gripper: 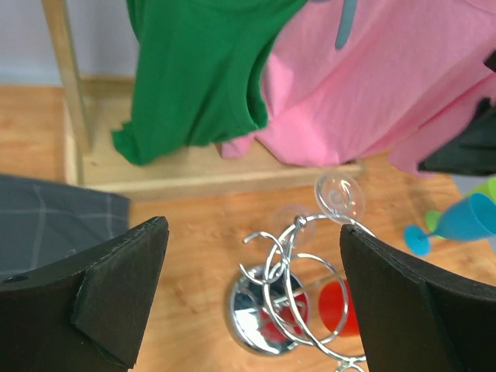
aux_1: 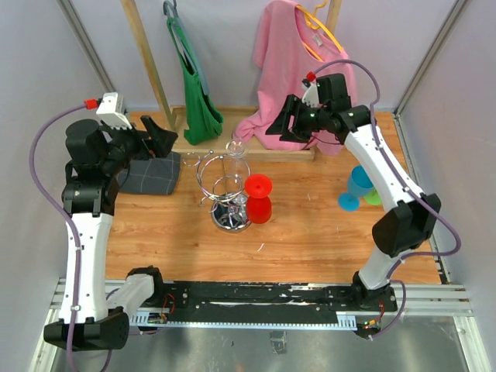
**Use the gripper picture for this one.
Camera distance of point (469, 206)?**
Approx. 55 centimeters

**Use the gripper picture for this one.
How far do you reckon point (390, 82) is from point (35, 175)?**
Approx. 60 centimeters

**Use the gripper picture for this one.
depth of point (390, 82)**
Approx. 52 centimeters

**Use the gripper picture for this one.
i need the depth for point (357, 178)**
Approx. 71 centimeters

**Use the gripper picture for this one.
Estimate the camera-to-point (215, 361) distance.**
Approx. 44 centimeters

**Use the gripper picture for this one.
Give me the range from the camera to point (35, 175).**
Approx. 47 centimeters

